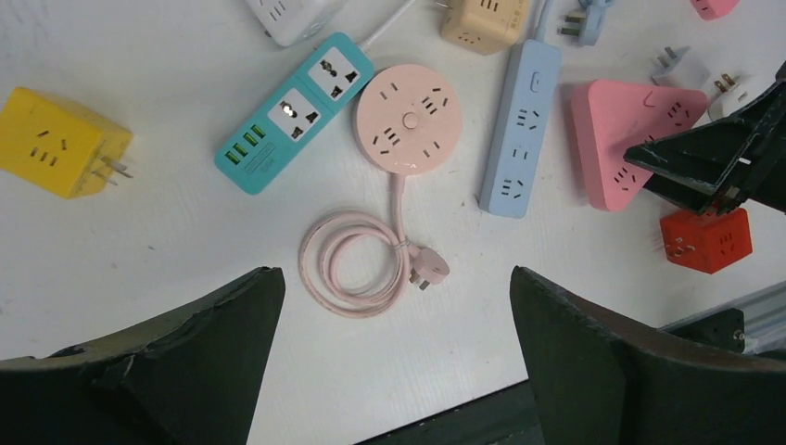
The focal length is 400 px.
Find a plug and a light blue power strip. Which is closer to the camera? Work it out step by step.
Plug: at (64, 144), depth ≈ 28.7 cm
Light blue power strip: at (334, 74), depth ≈ 34.6 cm
Comparison: 28.7 < 34.6
Closer to the camera: plug
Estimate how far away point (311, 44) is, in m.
0.366
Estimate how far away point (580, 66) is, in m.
0.429
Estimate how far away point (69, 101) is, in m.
0.322
